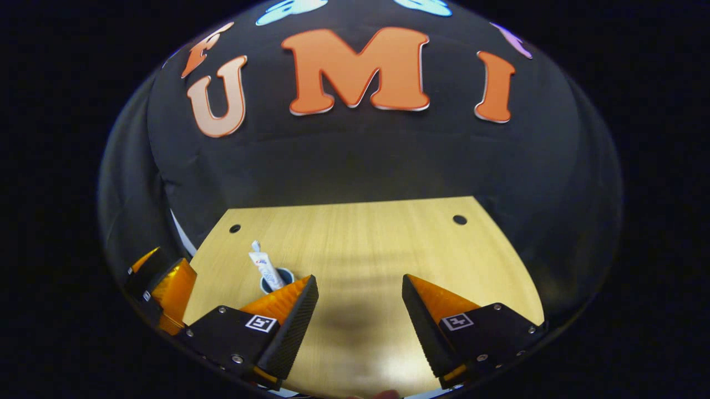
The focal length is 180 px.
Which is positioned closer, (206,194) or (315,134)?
(315,134)

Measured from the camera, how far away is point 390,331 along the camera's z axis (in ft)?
0.914

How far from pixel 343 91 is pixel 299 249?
501mm

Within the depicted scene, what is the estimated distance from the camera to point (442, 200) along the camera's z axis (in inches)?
25.67

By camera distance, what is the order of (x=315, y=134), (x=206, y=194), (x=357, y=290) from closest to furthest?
1. (x=357, y=290)
2. (x=315, y=134)
3. (x=206, y=194)

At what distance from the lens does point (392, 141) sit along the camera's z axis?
1.463 feet

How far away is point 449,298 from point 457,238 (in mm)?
465

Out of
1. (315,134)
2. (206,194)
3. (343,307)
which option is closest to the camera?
(343,307)

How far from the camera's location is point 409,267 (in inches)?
16.62

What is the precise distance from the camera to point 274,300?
0.319 ft

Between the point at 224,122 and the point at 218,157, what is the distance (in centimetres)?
15.2

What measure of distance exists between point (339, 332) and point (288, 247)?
321 millimetres

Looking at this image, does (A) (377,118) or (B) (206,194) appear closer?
(A) (377,118)

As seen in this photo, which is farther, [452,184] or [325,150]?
[452,184]

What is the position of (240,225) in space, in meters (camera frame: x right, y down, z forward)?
(-0.459, 0.097, 0.593)

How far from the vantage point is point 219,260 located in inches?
17.27

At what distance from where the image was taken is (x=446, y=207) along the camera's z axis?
613mm

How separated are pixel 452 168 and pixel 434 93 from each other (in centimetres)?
28.1

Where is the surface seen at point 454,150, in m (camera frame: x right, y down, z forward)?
(0.294, -0.183, 0.451)

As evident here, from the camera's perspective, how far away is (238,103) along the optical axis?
329 mm

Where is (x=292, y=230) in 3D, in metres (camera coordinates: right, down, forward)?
(-0.216, 0.102, 0.565)

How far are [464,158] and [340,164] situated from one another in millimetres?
394

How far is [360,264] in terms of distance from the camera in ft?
1.462
